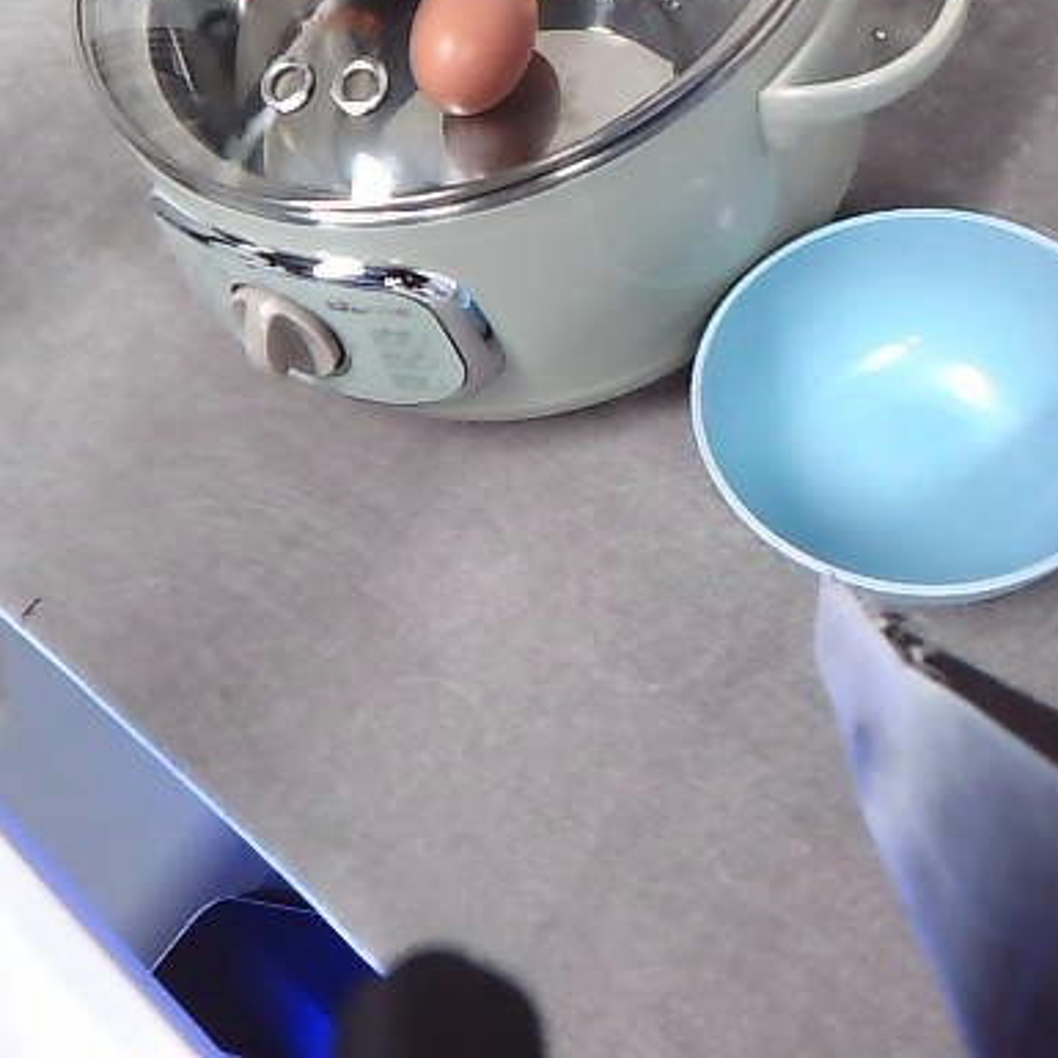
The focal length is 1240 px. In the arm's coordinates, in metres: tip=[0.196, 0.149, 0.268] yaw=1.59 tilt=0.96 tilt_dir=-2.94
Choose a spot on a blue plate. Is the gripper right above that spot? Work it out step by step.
Blue plate: at (924, 402)
Where the gripper would land: (636, 972)
Error right in the picture ≈ 0.104 m
Error up in the picture ≈ 0.156 m
Picture right, in the arm's axes = (cos(yaw), sin(yaw)) = (cos(1.59), sin(1.59)) = (-0.019, 1.000)
Picture up, in the arm's axes = (-sin(yaw), cos(yaw)) = (-1.000, -0.019)
Move = error right × picture right + error up × picture up = 0.104 × (-0.019, 1.000) + 0.156 × (-1.000, -0.019) = (-0.158, 0.101) m
New position = tip + move = (0.196, 0.149) + (-0.158, 0.101) = (0.038, 0.250) m
Length of the move = √((-0.158)² + 0.101²) = 0.188 m
Lined up (within 0.02 m)? 0.188 ≥ 0.02, so no
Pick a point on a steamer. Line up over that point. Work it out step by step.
Steamer: at (616, 265)
Where the gripper would land: (636, 972)
Error right in the picture ≈ 0.018 m
Error up in the picture ≈ 0.166 m
Picture right, in the arm's axes = (cos(yaw), sin(yaw)) = (cos(1.59), sin(1.59)) = (-0.019, 1.000)
Picture up, in the arm's axes = (-sin(yaw), cos(yaw)) = (-1.000, -0.019)
Move = error right × picture right + error up × picture up = 0.018 × (-0.019, 1.000) + 0.166 × (-1.000, -0.019) = (-0.166, 0.015) m
New position = tip + move = (0.196, 0.149) + (-0.166, 0.015) = (0.030, 0.164) m
Length of the move = √((-0.166)² + 0.015²) = 0.167 m
Lined up before moving (within 0.02 m)? 0.167 ≥ 0.02, so no
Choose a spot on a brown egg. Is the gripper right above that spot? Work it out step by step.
Brown egg: at (476, 31)
Where the gripper would land: (636, 972)
Error right in the picture ≈ -0.021 m
Error up in the picture ≈ 0.274 m
Picture right, in the arm's axes = (cos(yaw), sin(yaw)) = (cos(1.59), sin(1.59)) = (-0.019, 1.000)
Picture up, in the arm's axes = (-sin(yaw), cos(yaw)) = (-1.000, -0.019)
Move = error right × picture right + error up × picture up = -0.021 × (-0.019, 1.000) + 0.274 × (-1.000, -0.019) = (-0.274, -0.026) m
New position = tip + move = (0.196, 0.149) + (-0.274, -0.026) = (-0.078, 0.123) m
Length of the move = √((-0.274)² + (-0.026)²) = 0.275 m
Lined up (within 0.02 m)? 0.275 ≥ 0.02, so no
